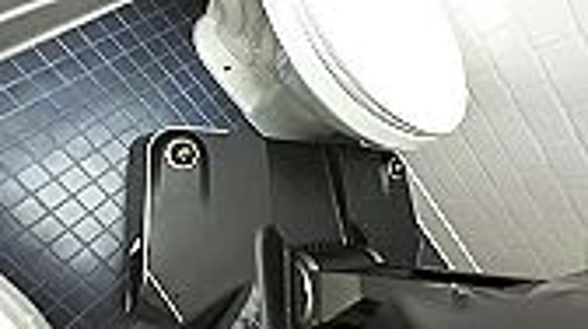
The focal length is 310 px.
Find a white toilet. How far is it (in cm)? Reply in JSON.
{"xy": [327, 68], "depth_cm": 55.0}
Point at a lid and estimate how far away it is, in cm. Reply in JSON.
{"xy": [383, 43], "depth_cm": 57.4}
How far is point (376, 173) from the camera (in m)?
0.775
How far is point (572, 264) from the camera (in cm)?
95.1
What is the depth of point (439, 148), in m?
0.978
